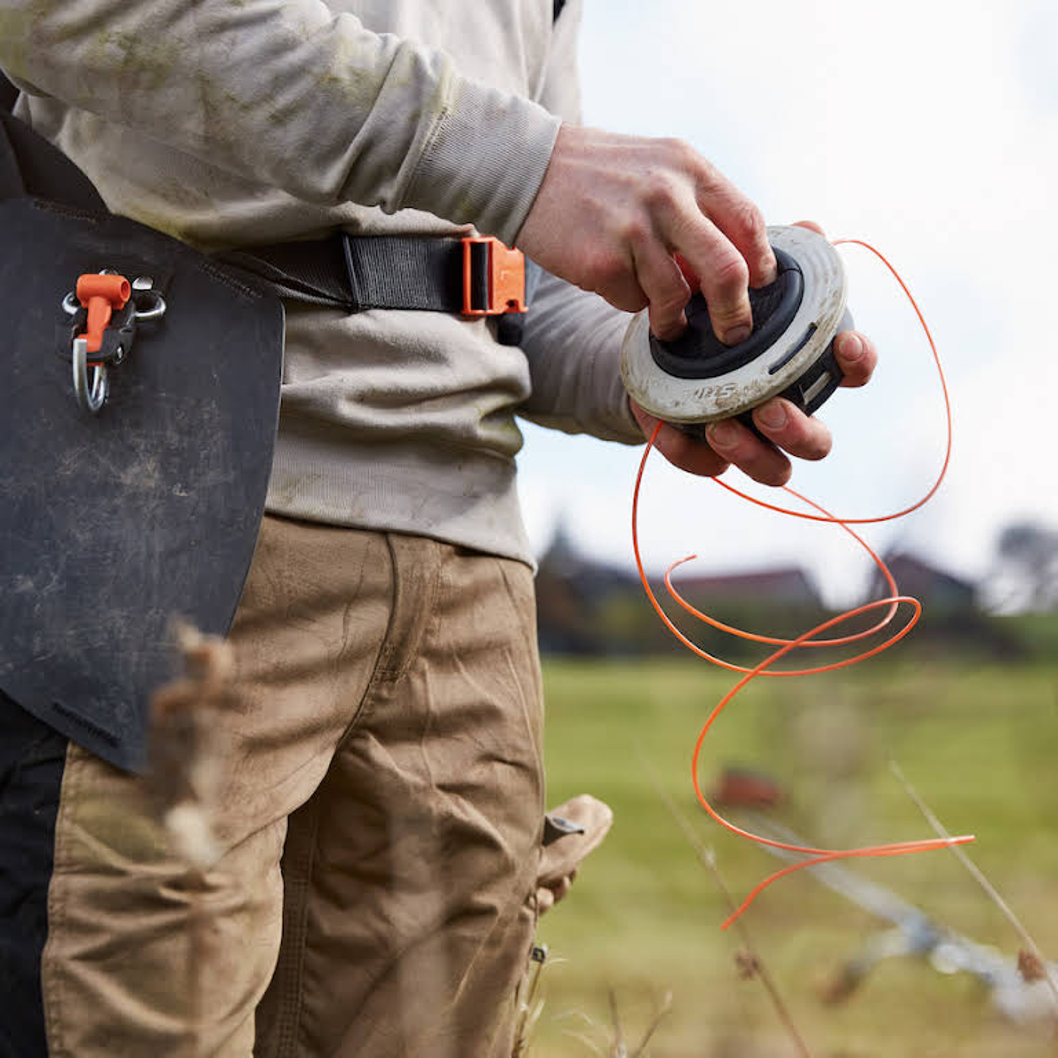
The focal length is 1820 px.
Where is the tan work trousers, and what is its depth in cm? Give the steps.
Pixel: (324, 824)
Opposite edges: (159, 1055), (510, 564)
Apparent size = √((510 - 159)² + (1055 - 564)²) = 604 px
True size ≈ 42.8 cm
Distance = focal length · true size / apparent size = 1820 · 42.8 / 604 = 129.0 cm
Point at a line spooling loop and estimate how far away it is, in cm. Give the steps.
Pixel: (809, 635)
Opposite edges: (726, 927), (847, 239)
Apparent size = √((847 - 726)² + (927 - 239)²) = 699 px
True size ≈ 46.5 cm
Distance = focal length · true size / apparent size = 1820 · 46.5 / 699 = 121.1 cm
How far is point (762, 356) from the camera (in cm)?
116.0
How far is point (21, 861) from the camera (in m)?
1.124
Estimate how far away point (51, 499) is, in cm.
114.1
